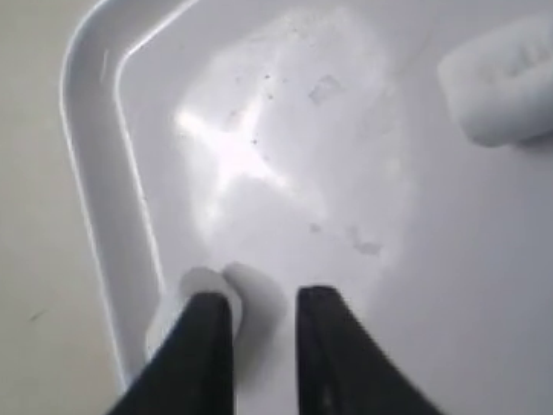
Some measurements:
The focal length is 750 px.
> Is the point at (459, 16) or the point at (103, 3) the nearer one?
The point at (459, 16)
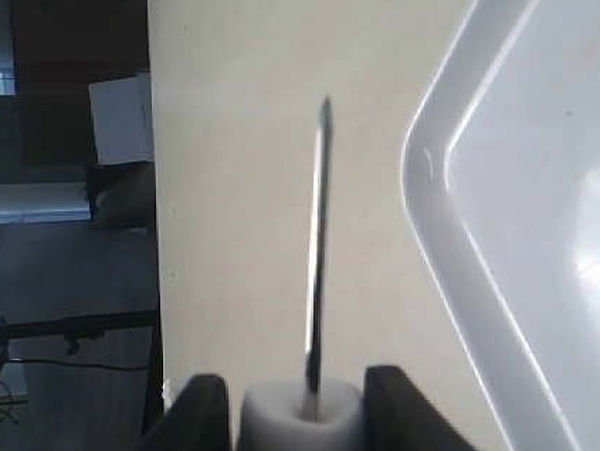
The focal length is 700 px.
> Is the point at (280, 85) or the point at (556, 437) the nearer one?
The point at (556, 437)
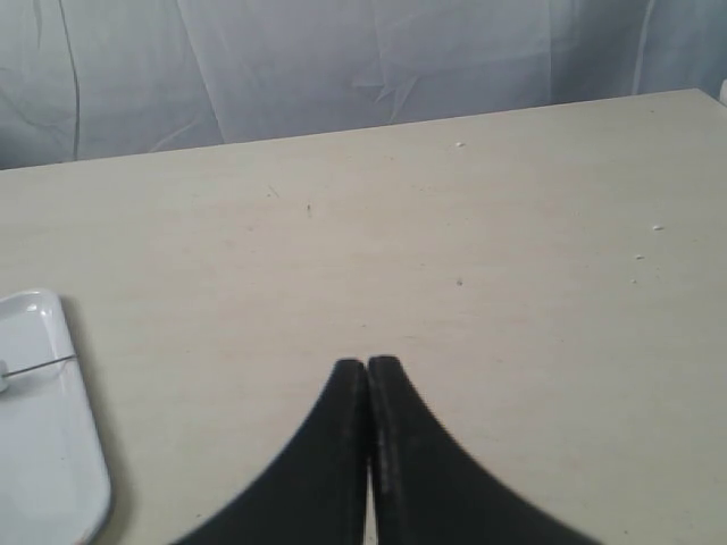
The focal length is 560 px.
> Is the point at (83, 311) or the point at (691, 499) the nearer one?
The point at (691, 499)
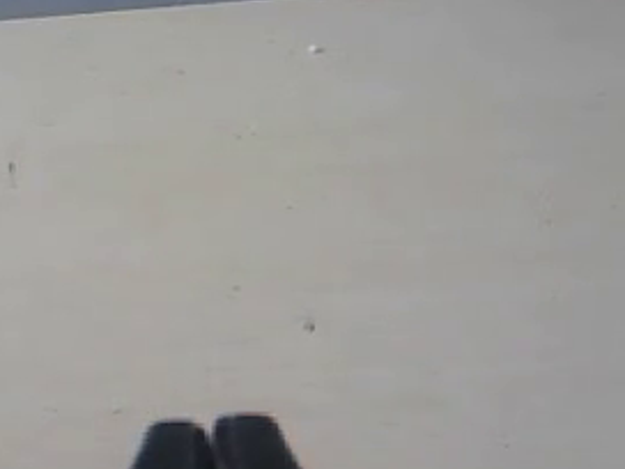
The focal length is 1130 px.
> Is the point at (591, 394) or the point at (5, 141) the nearer one?
The point at (591, 394)
